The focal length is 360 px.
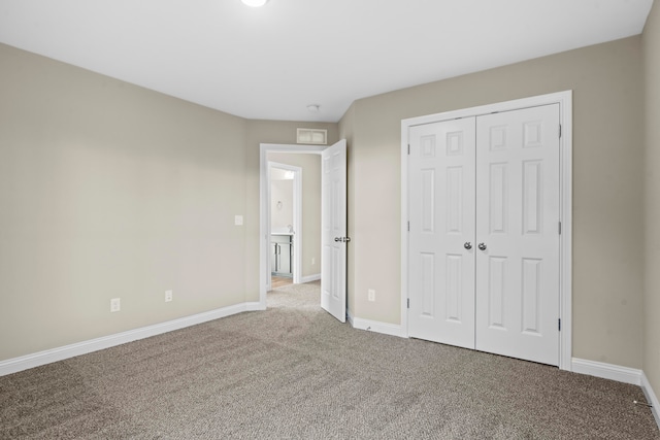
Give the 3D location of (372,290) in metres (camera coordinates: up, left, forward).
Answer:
(-0.75, -0.46, 3.79)

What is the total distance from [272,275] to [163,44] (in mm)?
5185

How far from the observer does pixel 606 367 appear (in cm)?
261

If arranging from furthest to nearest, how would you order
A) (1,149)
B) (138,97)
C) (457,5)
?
(138,97) → (1,149) → (457,5)

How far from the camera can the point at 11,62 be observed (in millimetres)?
2727

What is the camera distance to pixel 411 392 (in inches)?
94.6

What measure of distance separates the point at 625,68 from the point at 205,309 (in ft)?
14.7

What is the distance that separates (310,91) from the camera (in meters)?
3.65

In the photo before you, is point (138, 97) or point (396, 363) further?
point (138, 97)

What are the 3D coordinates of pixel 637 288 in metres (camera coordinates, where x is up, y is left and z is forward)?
(-0.48, -2.18, 2.53)

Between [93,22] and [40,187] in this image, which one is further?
[40,187]

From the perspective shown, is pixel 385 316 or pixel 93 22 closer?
pixel 93 22

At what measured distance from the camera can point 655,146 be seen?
86.2 inches

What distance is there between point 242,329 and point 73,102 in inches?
104

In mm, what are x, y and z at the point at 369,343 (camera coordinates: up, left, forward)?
(-1168, -375, 3361)

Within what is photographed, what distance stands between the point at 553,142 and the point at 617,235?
2.71 ft

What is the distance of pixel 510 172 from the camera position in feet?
9.86

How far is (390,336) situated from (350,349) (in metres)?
0.57

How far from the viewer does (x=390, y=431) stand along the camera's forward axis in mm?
1956

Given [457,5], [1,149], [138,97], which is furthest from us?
[138,97]

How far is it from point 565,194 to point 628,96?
30.9 inches

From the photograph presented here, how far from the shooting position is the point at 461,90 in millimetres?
3256

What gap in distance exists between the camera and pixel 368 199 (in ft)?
12.5
